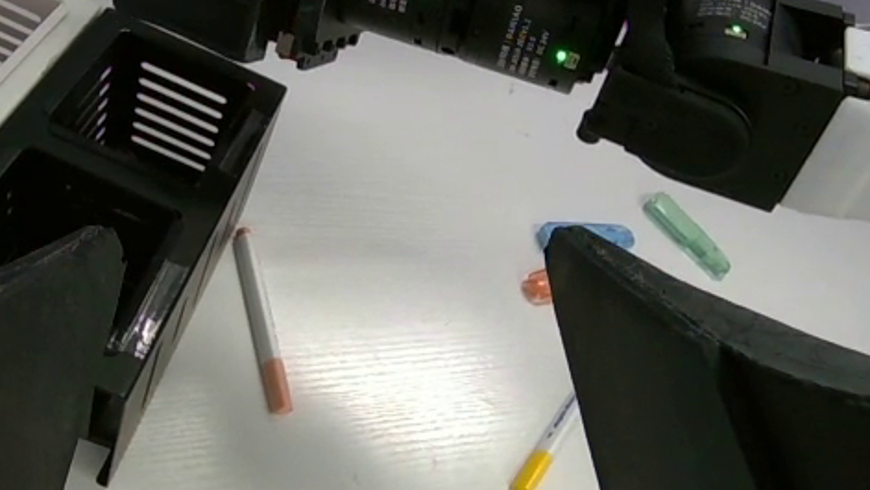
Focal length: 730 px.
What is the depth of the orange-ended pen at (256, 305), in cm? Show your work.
Real span ≈ 12.1 cm
Edge pixels: (239, 228), (282, 415)
Apparent span = √((282 − 239)² + (415 − 228)²) = 192 px
Depth = focal length × real span / apparent span = 730 × 12.1 / 192 = 46.0 cm
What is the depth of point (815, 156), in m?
0.25
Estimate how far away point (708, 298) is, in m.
0.10
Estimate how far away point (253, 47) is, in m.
0.30
